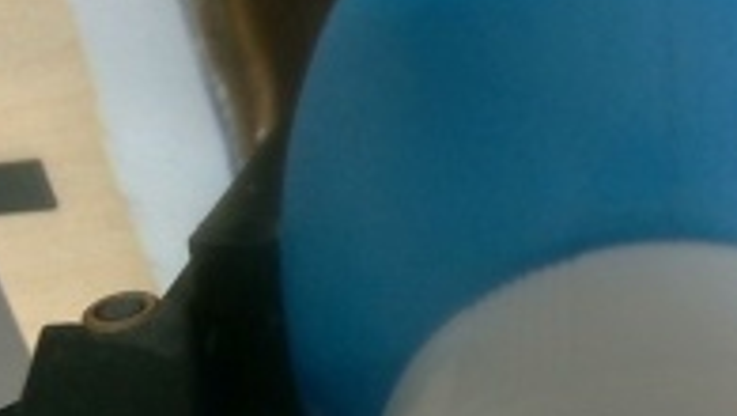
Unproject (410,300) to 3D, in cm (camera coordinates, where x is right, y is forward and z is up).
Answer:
(0.4, 8.1, -0.9)

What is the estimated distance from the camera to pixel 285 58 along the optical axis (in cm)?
9.8

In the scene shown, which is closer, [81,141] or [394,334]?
[394,334]

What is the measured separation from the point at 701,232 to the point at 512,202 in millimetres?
17

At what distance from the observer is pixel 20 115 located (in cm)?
32.4

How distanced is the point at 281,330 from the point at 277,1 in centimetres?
4.2

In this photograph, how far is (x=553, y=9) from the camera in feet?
0.244

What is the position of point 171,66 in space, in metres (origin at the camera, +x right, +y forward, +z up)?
(-0.066, 0.291, 0.049)

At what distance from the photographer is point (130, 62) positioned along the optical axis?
0.295 m

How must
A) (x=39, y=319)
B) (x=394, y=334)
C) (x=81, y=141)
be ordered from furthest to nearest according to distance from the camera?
(x=39, y=319), (x=81, y=141), (x=394, y=334)

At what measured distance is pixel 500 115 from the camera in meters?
0.076

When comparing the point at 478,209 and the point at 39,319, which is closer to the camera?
the point at 478,209

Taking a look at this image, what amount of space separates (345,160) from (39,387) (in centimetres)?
3.4

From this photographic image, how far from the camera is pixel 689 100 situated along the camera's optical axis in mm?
71

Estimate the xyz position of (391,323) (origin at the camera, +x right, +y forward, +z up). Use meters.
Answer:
(0.003, 0.083, -0.011)

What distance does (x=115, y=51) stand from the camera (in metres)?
0.294

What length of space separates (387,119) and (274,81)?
18mm

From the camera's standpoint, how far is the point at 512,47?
7.6cm

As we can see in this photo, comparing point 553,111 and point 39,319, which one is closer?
point 553,111

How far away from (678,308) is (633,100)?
0.066ft

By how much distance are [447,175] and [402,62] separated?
0.012 m

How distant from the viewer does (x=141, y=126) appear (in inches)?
12.03

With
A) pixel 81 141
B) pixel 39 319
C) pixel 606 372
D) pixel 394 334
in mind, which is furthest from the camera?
pixel 39 319
